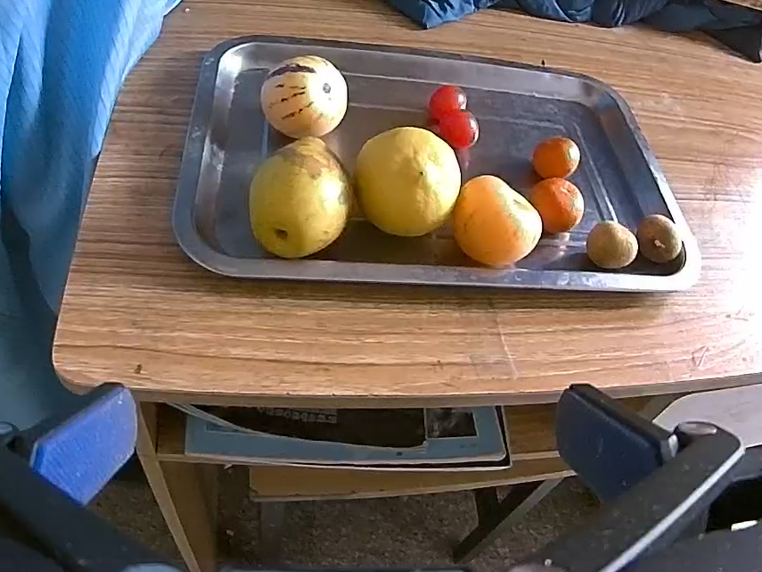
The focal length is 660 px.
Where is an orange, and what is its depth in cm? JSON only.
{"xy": [495, 219], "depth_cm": 32.8}
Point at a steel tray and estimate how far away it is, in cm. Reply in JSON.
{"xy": [216, 164], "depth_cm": 37.2}
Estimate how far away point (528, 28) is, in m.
0.54
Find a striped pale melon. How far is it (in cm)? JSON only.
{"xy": [303, 95], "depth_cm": 36.6}
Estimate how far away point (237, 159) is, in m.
0.38
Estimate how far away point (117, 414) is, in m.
0.11
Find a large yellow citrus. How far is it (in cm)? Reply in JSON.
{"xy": [408, 180], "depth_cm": 32.0}
